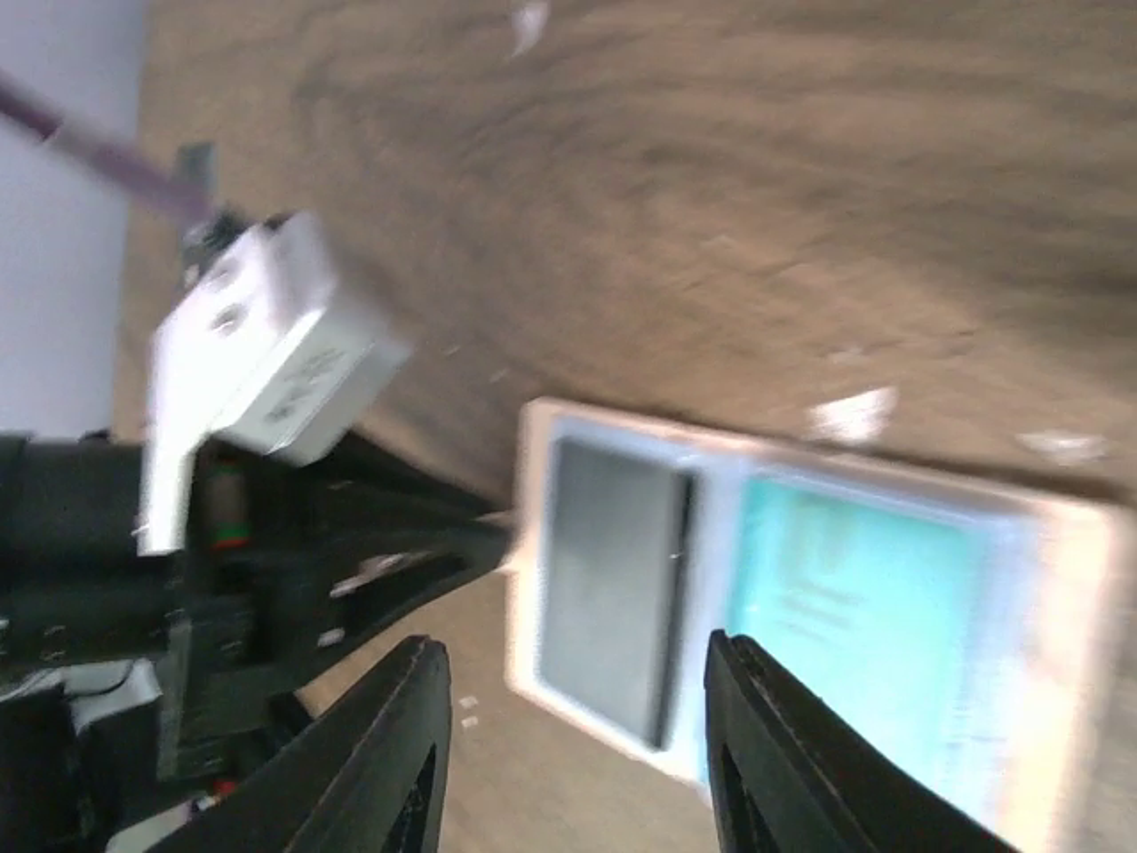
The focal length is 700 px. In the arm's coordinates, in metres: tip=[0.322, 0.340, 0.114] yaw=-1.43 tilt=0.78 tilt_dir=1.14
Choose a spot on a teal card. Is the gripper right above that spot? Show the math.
Teal card: at (858, 594)
Spot straight below the gripper: (821, 559)
Error right in the picture ~ 0.009 m
Error up in the picture ~ -0.007 m
Picture right, in the arm's axes = (cos(yaw), sin(yaw)) = (cos(-1.43), sin(-1.43)) = (0.140, -0.990)
Picture up, in the arm's axes = (-sin(yaw), cos(yaw)) = (0.990, 0.140)
Move = error right * picture right + error up * picture up = 0.009 * (0.140, -0.990) + (-0.007) * (0.990, 0.140) = (-0.006, -0.010) m
New position = tip + move = (0.322, 0.340) + (-0.006, -0.010) = (0.316, 0.330) m
Distance to move = sqrt((-0.006)**2 + (-0.010)**2) = 0.012 m
Lined up (within 0.02 m)? 0.012 < 0.02, so yes
